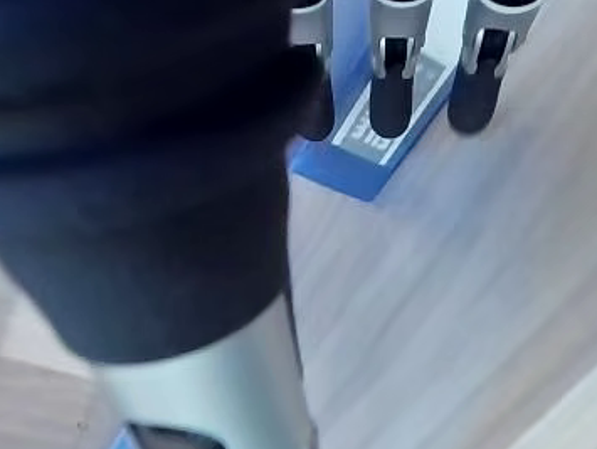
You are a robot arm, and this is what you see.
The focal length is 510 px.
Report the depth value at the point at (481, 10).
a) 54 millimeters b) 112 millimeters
b

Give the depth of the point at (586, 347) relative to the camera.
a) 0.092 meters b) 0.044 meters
a

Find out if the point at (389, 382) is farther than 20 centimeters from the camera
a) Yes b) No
b

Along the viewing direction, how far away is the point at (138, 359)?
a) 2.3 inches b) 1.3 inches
a

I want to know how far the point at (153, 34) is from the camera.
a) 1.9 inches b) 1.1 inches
a

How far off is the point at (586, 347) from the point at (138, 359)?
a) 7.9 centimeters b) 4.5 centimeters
a

